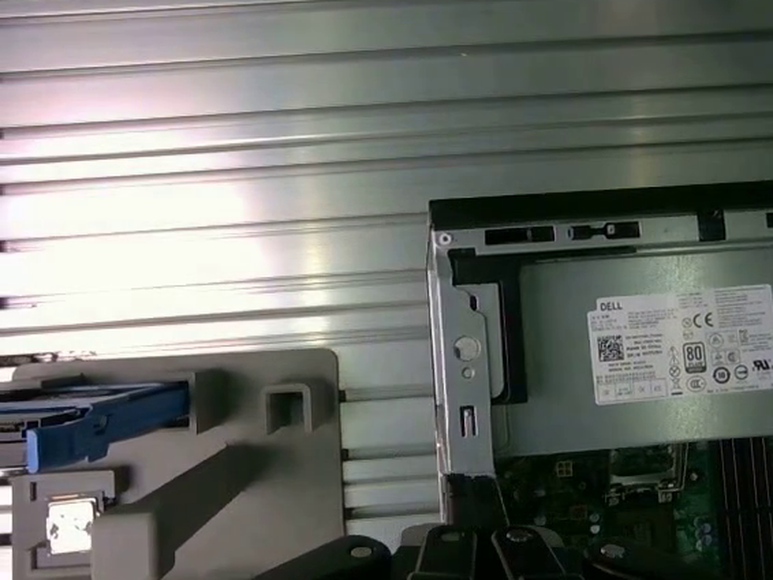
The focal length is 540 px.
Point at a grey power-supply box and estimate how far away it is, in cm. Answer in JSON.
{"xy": [656, 354], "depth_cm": 21.6}
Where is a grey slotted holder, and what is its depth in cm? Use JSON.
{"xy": [219, 490], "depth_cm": 31.2}
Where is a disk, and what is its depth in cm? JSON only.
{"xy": [96, 415], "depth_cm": 23.7}
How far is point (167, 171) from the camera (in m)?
0.38
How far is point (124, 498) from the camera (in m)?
0.35
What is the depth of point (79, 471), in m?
0.35
